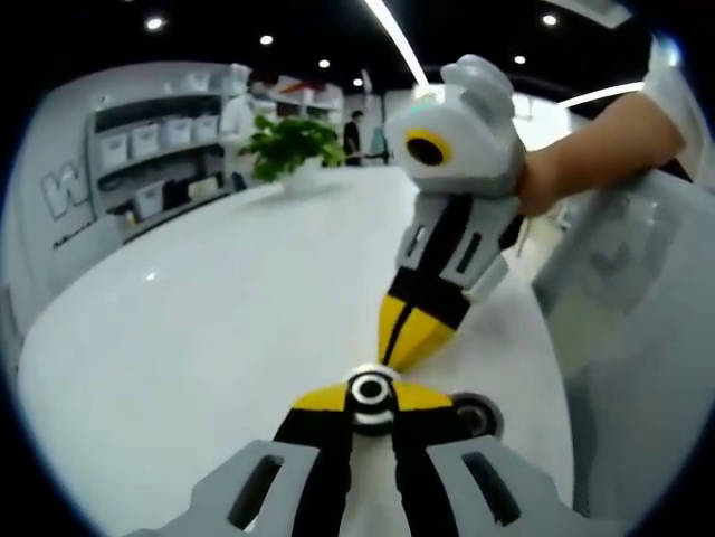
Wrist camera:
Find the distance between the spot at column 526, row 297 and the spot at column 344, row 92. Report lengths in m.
My estimate is 5.458 meters.
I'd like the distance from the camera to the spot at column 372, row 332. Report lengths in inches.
The depth is 7.5 inches.
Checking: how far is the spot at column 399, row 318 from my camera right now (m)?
Maybe 0.149 meters.
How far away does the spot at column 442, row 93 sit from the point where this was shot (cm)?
9.8 centimeters or so.
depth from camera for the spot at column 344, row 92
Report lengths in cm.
That's 397.6 centimeters.
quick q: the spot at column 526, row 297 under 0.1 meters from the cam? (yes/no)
No
